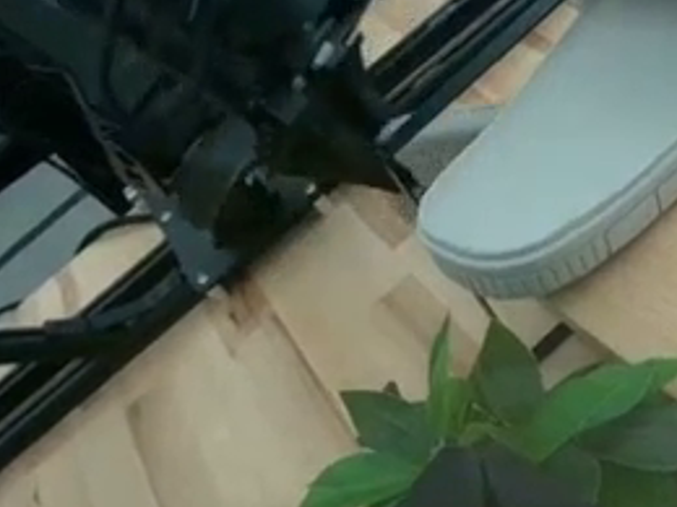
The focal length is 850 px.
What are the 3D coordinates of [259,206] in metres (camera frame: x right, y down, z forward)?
(-0.059, -0.034, 0.655)

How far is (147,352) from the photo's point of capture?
67.3 centimetres

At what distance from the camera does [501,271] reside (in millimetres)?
301

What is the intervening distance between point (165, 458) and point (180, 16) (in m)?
0.302

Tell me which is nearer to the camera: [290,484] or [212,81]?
[212,81]

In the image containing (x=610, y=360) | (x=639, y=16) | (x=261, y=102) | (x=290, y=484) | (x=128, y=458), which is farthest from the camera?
(x=128, y=458)

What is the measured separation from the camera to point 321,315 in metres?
0.593

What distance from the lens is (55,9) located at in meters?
0.514

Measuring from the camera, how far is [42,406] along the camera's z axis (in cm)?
67.2

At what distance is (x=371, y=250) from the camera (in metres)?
0.606

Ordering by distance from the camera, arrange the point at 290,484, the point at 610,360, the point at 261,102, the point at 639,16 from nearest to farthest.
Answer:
the point at 610,360
the point at 639,16
the point at 261,102
the point at 290,484

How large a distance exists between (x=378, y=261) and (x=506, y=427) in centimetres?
36.2

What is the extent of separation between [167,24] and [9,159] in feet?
1.873

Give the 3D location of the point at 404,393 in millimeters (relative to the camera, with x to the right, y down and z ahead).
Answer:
(41, 86, 509)

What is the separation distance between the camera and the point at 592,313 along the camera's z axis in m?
0.295

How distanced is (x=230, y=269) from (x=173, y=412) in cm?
11.6

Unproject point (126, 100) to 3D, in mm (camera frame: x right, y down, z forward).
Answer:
(-132, -95, 551)

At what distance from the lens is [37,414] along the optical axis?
67.2 centimetres

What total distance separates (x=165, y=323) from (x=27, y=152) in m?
0.378

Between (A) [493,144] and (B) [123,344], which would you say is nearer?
(A) [493,144]

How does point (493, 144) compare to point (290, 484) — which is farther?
point (290, 484)

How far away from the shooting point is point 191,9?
1.428 feet

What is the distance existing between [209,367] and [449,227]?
1.120ft
